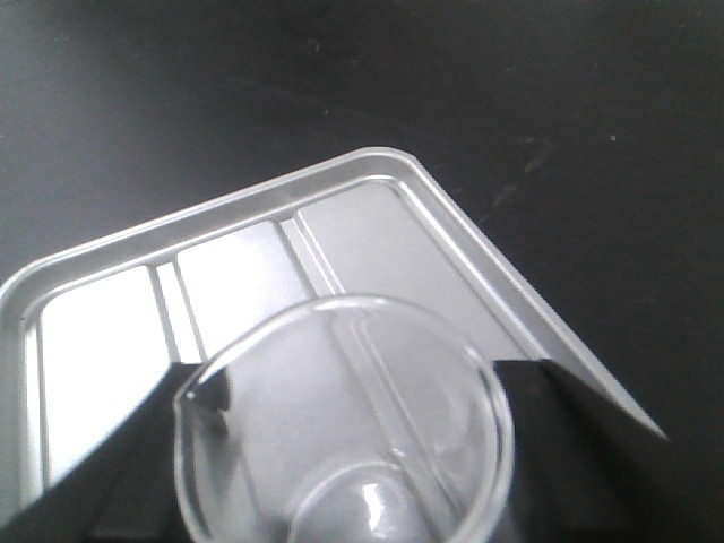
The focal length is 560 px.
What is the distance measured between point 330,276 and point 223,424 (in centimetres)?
7.4

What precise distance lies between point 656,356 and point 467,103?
134mm

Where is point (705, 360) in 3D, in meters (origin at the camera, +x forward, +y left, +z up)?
(0.151, -0.091, -0.029)

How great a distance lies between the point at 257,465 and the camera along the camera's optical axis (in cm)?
11.8

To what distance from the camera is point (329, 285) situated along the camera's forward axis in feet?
0.57

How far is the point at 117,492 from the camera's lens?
3.00 inches

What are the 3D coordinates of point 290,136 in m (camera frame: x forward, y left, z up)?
(0.236, 0.030, 0.049)

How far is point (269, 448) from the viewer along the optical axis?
0.12 m

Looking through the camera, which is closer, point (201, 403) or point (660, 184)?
point (201, 403)

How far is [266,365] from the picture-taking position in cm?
12.3

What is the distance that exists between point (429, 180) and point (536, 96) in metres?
0.08

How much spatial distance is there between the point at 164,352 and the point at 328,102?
0.454ft

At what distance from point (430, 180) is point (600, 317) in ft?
0.24

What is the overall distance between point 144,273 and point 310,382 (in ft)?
0.25

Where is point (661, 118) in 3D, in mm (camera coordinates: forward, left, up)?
(226, -119, 53)

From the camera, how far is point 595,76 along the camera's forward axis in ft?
0.82

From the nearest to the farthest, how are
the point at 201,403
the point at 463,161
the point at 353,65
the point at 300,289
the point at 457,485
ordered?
the point at 201,403 → the point at 457,485 → the point at 300,289 → the point at 463,161 → the point at 353,65

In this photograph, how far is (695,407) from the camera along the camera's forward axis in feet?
0.47

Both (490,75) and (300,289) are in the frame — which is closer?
(300,289)

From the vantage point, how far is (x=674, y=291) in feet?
0.55

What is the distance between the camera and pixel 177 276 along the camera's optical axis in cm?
18.2

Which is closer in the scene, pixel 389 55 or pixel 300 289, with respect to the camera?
pixel 300 289

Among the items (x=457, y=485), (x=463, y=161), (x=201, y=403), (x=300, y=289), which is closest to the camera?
(x=201, y=403)
